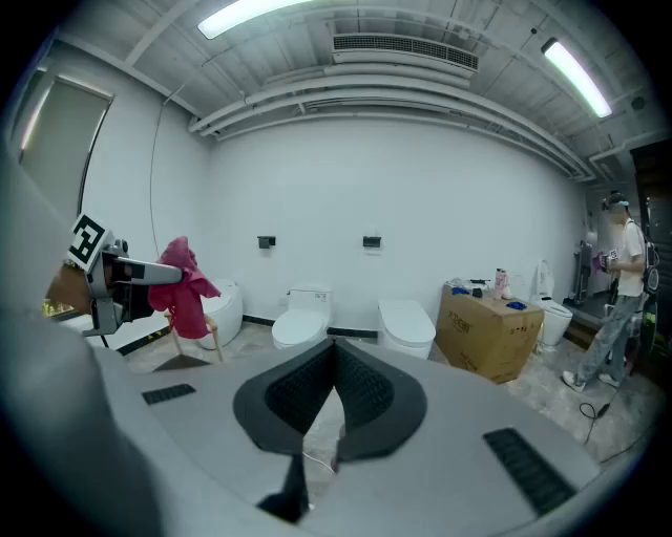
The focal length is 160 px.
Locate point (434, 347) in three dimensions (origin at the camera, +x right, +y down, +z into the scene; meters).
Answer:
(0.964, 0.807, 1.332)

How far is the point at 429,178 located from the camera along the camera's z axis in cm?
130.4

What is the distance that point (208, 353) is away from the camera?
1161 mm

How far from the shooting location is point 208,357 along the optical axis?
1128 millimetres

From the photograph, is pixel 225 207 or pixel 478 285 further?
pixel 225 207

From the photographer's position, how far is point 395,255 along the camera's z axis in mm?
1453

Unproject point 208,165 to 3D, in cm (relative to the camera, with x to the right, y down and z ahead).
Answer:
(-172.8, -136.6, 156.1)

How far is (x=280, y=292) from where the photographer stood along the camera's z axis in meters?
1.66

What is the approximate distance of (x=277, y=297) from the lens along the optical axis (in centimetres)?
167.1

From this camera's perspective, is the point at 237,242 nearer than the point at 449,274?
No

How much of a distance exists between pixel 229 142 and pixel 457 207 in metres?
2.78

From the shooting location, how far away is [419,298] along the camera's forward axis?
1.47 m

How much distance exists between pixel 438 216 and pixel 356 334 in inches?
57.22

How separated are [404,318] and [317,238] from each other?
3.433 ft

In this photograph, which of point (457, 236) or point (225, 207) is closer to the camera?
point (457, 236)

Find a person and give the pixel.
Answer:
(618, 305)

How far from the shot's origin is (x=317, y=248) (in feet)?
5.04

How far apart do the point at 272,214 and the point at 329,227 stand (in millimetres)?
624
